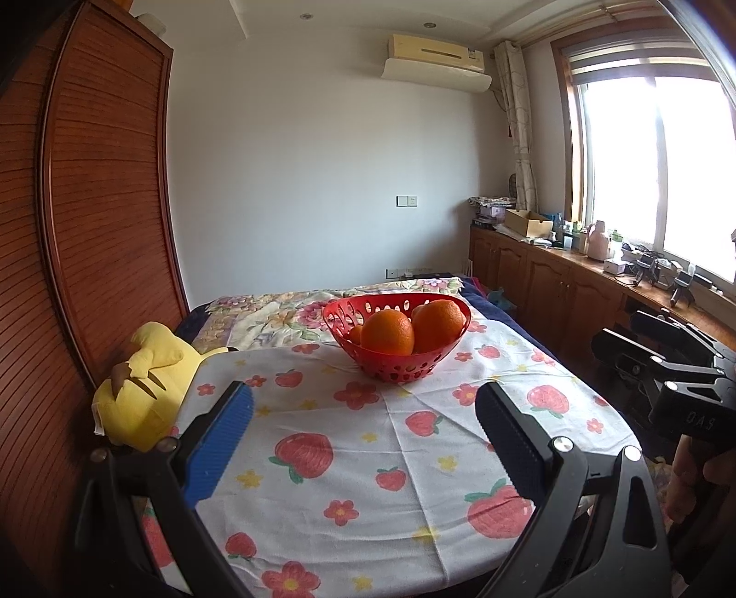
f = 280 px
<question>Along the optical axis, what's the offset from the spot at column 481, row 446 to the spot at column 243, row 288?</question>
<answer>1.87 meters.</answer>
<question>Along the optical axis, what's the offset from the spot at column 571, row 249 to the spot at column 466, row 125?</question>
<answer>0.44 meters.</answer>
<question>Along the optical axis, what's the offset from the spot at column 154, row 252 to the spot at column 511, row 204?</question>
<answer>1.00 meters.</answer>
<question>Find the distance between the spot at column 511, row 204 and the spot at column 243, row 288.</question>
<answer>2.28 meters.</answer>
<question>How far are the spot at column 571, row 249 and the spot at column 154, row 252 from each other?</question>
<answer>2.29 meters.</answer>
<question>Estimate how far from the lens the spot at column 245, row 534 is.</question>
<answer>0.20 meters.</answer>
